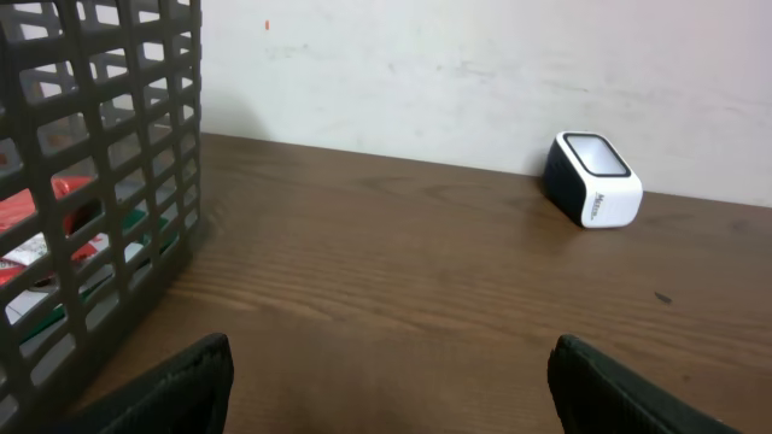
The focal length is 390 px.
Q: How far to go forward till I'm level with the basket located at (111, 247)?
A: around 12.5 centimetres
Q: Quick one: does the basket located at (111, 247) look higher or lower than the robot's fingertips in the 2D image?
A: higher
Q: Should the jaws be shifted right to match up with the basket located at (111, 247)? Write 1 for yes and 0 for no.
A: 0
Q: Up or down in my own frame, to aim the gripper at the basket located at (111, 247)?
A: down
